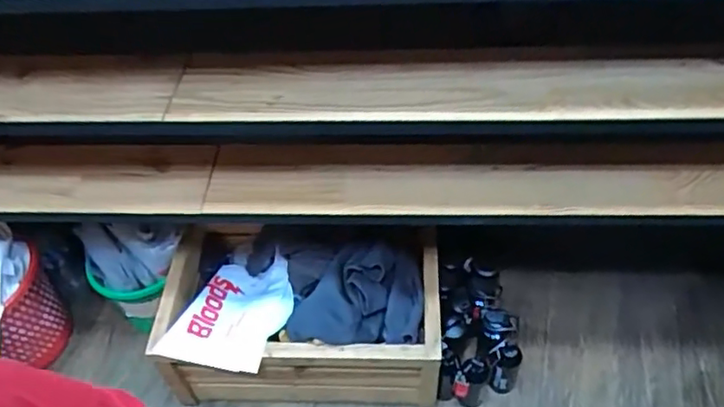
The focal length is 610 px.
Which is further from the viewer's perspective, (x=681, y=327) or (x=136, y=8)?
(x=681, y=327)

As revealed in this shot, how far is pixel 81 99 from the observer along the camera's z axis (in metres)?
1.014

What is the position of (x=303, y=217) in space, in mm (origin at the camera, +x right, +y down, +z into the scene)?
(-109, 27, 1146)

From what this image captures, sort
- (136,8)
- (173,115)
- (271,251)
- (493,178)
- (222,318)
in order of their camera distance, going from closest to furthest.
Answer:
1. (136,8)
2. (173,115)
3. (493,178)
4. (222,318)
5. (271,251)

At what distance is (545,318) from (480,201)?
66.5 cm

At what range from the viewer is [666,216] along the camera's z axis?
1079 mm

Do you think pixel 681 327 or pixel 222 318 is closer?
pixel 222 318

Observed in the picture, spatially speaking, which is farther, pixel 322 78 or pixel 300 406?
pixel 300 406

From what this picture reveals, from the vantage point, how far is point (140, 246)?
1414mm

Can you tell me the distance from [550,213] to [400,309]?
17.42 inches

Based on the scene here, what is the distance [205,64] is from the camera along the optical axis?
3.500 feet

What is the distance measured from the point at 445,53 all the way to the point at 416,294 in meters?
0.598

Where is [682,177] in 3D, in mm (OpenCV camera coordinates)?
(577, -46, 1106)

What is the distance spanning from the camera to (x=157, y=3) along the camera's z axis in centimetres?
78.4

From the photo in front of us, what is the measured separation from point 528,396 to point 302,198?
0.805 metres

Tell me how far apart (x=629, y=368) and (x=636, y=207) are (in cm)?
65.9

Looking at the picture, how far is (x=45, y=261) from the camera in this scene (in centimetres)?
161.5

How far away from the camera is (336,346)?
1307mm

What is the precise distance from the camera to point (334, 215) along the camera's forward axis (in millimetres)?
1140

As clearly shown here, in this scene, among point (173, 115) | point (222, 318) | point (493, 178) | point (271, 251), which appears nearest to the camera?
point (173, 115)

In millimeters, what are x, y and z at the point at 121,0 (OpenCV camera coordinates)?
(-304, -257, 776)

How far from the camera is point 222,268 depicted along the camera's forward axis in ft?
5.195

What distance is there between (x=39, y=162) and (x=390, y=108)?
0.707 metres
